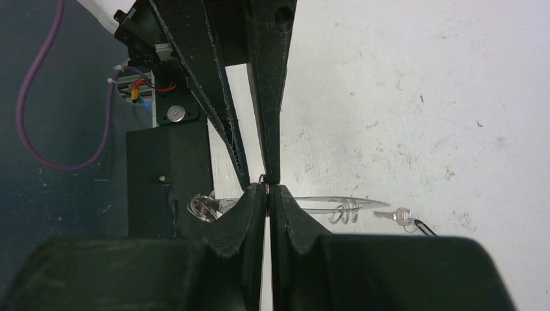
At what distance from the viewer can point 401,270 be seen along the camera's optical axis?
0.031 m

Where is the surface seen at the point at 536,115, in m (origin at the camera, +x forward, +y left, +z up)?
(0.429, -0.407, 0.062)

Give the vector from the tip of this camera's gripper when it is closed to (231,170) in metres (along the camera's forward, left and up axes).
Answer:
(0.286, 0.061, -0.005)

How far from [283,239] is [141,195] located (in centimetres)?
40.1

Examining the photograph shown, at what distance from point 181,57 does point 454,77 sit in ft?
1.589

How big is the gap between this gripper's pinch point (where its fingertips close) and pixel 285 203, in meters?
0.040

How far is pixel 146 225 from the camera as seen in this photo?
0.416m

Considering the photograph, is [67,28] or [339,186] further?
[67,28]

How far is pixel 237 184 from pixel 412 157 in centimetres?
26.8

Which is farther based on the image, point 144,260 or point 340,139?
point 340,139

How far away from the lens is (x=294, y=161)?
432mm

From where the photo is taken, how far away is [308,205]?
0.414 m

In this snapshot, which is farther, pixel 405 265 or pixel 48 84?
pixel 48 84

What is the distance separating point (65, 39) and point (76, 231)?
35.4 cm

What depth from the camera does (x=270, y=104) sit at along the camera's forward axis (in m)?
0.126

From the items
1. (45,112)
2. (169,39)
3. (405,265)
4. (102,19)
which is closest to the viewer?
(405,265)

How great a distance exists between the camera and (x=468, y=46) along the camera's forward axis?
0.467 m

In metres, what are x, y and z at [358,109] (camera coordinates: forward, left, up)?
(0.448, -0.136, 0.072)

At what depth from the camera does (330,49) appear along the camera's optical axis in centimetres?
48.0

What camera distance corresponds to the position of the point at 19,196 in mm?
442

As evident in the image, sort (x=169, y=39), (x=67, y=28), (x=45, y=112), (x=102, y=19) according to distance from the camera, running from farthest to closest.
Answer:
1. (x=67, y=28)
2. (x=45, y=112)
3. (x=102, y=19)
4. (x=169, y=39)

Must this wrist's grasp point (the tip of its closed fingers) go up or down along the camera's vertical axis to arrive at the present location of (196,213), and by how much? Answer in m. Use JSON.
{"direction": "down", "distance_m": 0.068}

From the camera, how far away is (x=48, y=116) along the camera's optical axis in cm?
47.6

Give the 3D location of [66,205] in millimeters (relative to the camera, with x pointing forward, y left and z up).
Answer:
(433, 322, -78)

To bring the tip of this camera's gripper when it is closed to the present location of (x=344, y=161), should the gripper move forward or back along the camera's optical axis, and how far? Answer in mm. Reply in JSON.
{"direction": "forward", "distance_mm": 279}

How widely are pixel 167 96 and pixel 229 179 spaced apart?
17.6cm

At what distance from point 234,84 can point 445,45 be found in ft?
1.191
